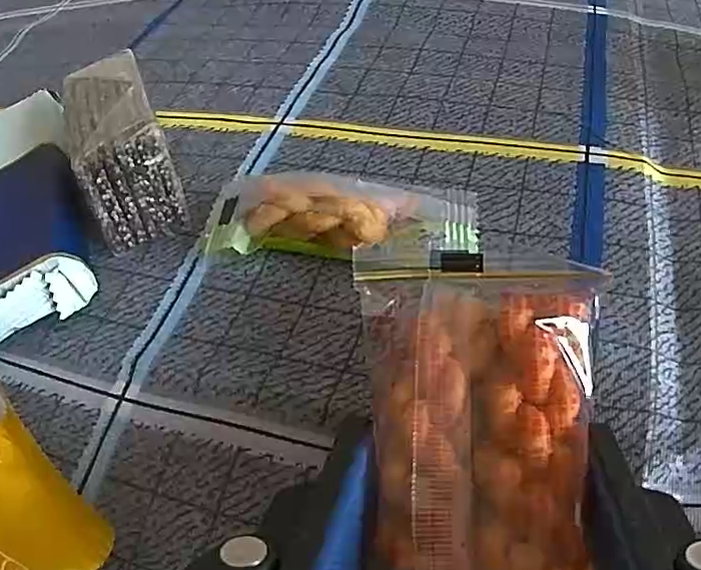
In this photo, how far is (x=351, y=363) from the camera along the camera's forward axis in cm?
14.4

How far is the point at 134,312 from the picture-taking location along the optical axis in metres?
0.163

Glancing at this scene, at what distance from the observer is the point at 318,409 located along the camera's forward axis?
0.137m

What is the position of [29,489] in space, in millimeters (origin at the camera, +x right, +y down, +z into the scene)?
(-73, 44, 118)

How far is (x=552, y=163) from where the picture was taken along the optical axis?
7.03 inches

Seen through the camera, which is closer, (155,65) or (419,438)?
(419,438)

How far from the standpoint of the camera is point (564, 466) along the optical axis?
9.8 cm

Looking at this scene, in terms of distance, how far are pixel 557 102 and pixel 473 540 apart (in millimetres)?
157

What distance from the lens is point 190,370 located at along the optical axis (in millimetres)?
149

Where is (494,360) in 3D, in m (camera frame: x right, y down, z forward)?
(0.026, 0.014, 0.111)

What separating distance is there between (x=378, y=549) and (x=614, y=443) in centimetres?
4.6

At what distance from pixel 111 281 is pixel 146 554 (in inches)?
3.18

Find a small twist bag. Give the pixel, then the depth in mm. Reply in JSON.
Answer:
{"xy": [323, 215], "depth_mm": 159}

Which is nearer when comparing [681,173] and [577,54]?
[681,173]

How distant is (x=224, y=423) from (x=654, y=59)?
0.208 metres

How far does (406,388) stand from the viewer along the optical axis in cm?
11.2

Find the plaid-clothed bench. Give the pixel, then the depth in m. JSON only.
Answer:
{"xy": [686, 101], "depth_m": 0.194}

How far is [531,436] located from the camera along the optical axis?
102mm

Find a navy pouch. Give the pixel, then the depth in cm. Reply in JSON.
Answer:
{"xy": [3, 233], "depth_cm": 16.7}

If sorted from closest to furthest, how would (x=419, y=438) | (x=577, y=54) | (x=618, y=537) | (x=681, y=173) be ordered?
(x=618, y=537) < (x=419, y=438) < (x=681, y=173) < (x=577, y=54)
